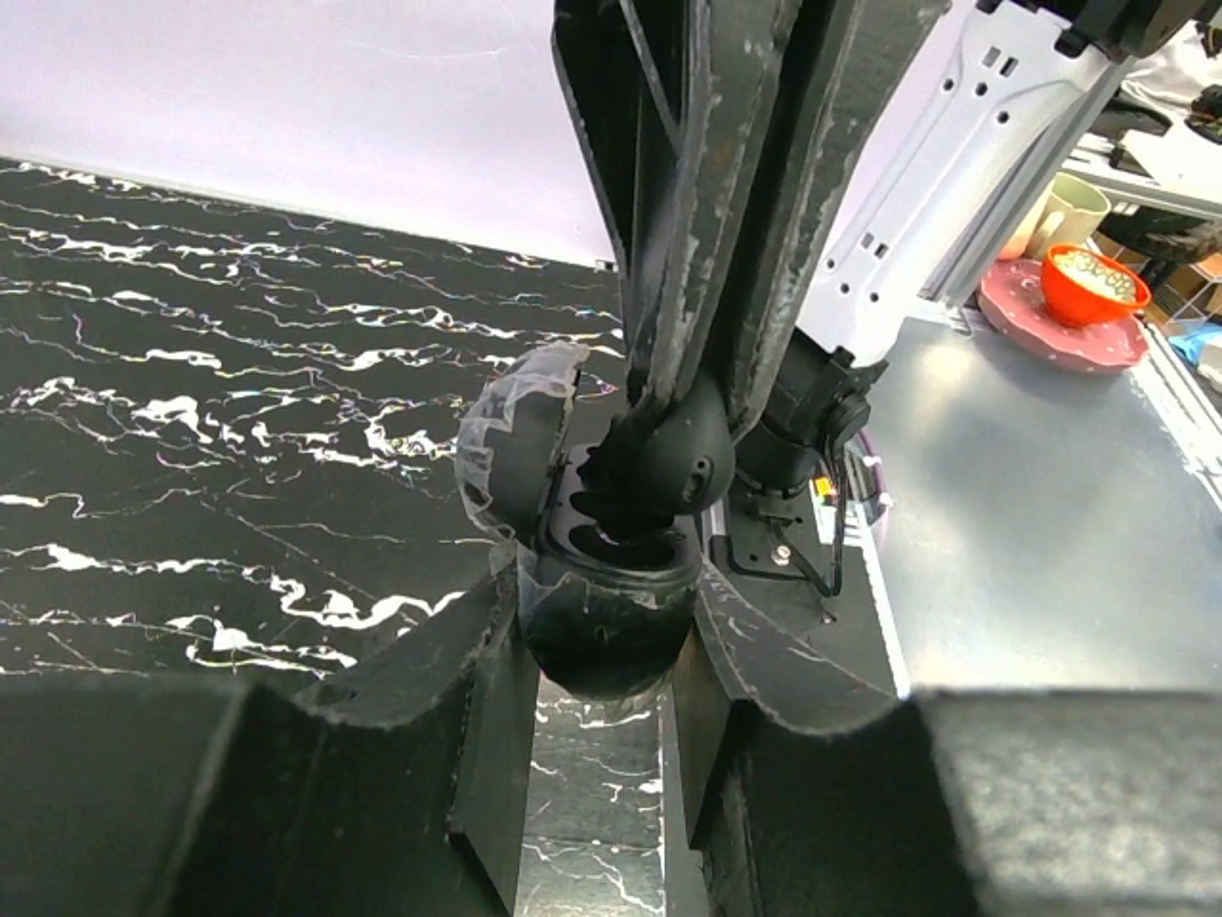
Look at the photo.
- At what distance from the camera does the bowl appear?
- about 31 in
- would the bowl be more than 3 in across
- yes
